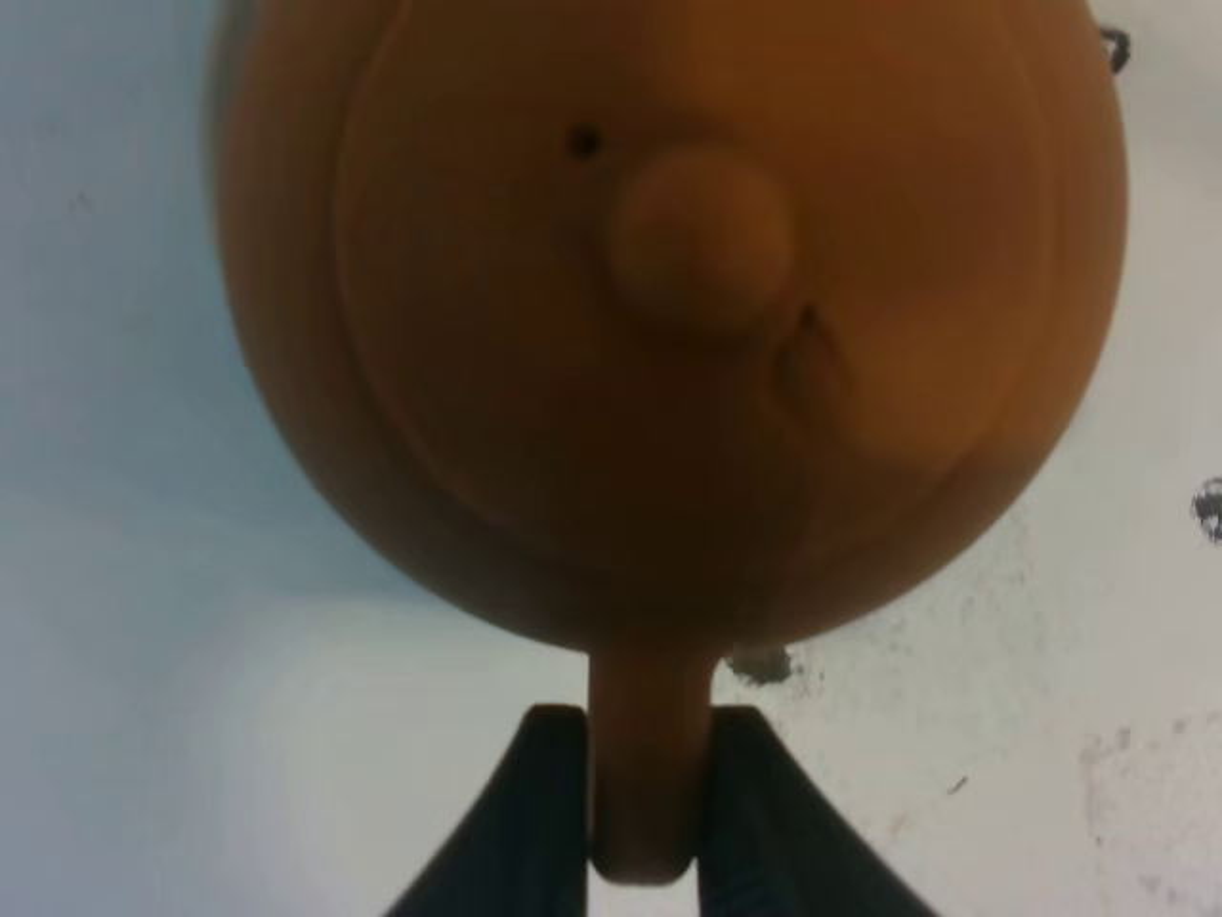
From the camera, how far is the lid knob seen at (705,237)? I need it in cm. Approx. 9.4 centimeters.
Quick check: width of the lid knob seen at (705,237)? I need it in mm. Approx. 15 millimeters.
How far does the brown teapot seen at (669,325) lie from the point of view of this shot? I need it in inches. Approx. 3.8 inches.
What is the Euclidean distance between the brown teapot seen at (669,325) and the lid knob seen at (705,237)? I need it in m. Approx. 0.008 meters.
